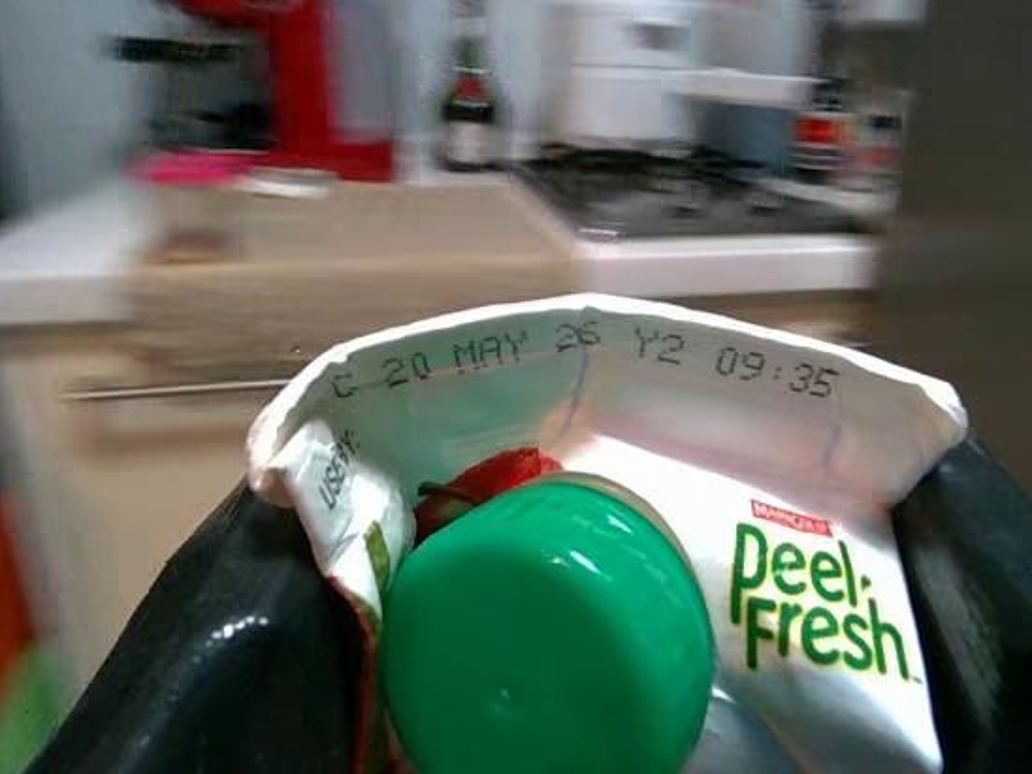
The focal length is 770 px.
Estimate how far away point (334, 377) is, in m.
0.070
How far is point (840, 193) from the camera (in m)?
0.950
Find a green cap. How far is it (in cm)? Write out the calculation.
Location: (547, 646)
Edges: (385, 627), (710, 627)
Span in the image = 710 - 385 = 325 px
Physical span ≈ 2.8 cm
Depth = focal length * physical span / span in the image = 770 * 2.8 / 325 = 6.6 cm
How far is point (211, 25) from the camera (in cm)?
85.5
